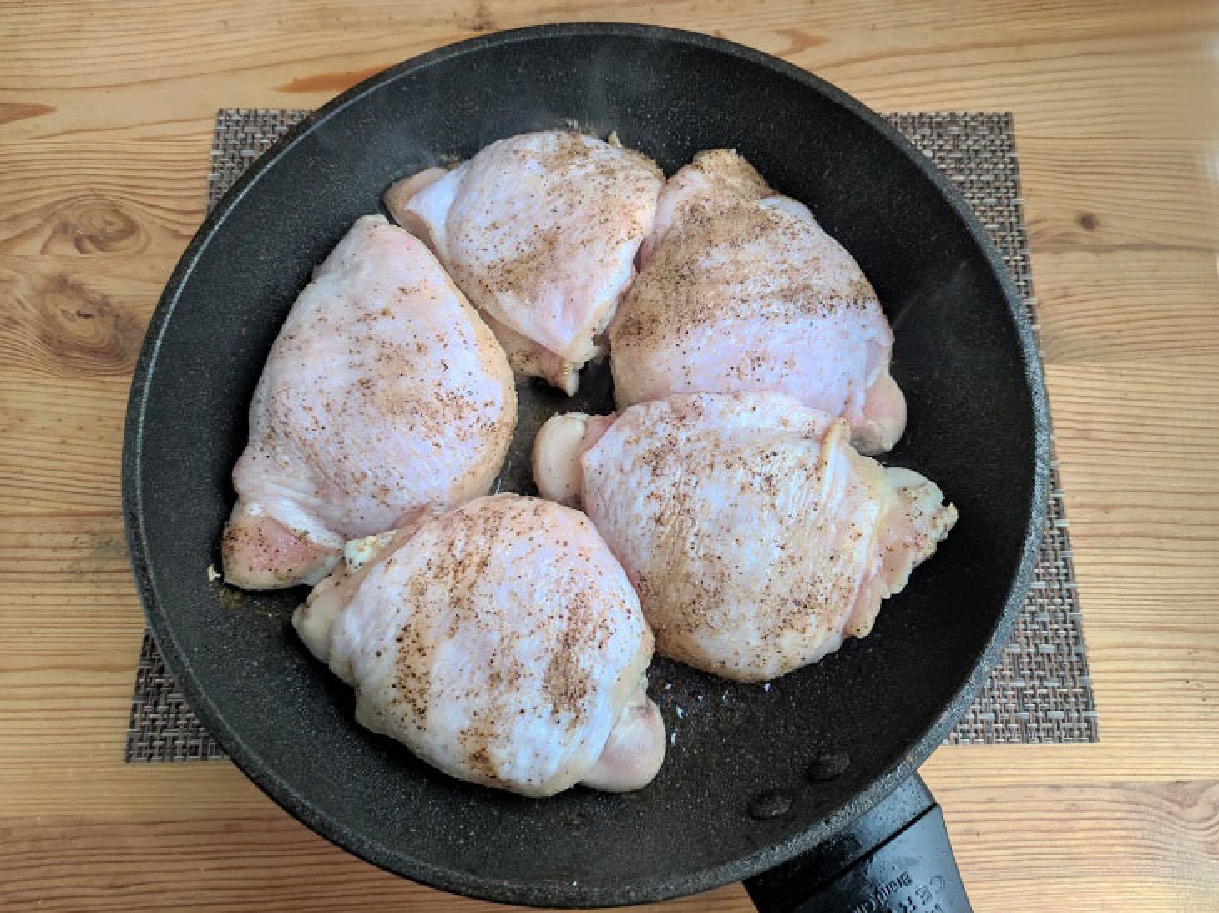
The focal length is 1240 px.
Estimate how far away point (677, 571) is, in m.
0.447
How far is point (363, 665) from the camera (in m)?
0.437
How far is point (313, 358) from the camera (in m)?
0.461
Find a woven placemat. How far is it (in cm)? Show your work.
Location: (1049, 610)
Edges: (147, 636), (1056, 469)
Size in pixels = sqrt((1056 - 147)**2 + (636 - 469)**2) = 924 px
True size ~ 37.4 cm
Distance = focal length * true size / size in pixels = 1240 * 37.4 / 924 = 50.2 cm
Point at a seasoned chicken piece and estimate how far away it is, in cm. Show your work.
Location: (745, 523)
Edges: (535, 453), (905, 576)
Size in pixels = sqrt((905 - 535)**2 + (576 - 453)**2) = 390 px
True size ~ 14.1 cm
Distance = focal length * true size / size in pixels = 1240 * 14.1 / 390 = 44.8 cm
